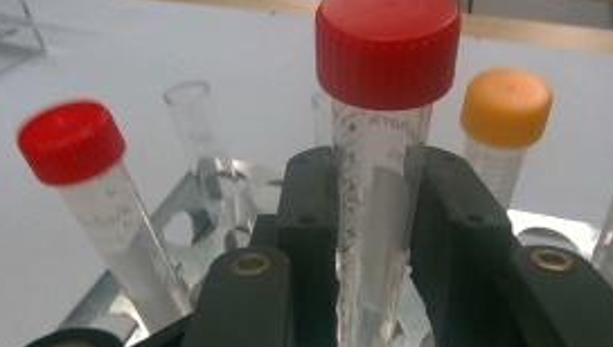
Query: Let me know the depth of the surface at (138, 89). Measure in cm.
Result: 40.2
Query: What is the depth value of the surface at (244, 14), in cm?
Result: 50.4
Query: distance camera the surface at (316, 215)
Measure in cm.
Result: 7.8
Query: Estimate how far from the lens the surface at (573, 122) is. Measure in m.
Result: 0.326
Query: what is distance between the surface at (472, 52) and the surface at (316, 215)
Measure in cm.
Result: 37.8
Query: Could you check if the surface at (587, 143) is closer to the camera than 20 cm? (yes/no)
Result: no
